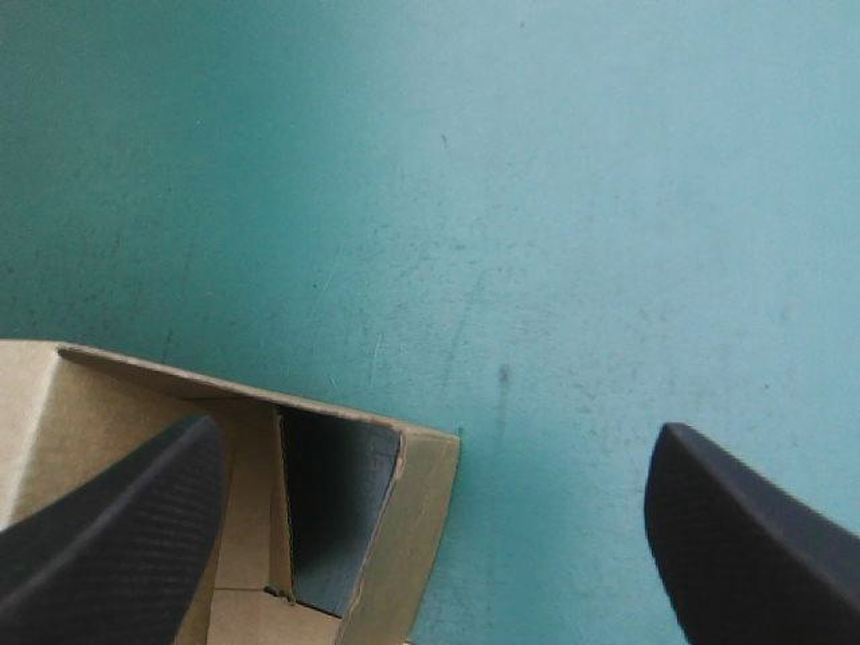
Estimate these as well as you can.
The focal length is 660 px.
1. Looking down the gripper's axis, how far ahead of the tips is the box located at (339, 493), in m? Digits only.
0.189
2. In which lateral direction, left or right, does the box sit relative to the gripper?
left
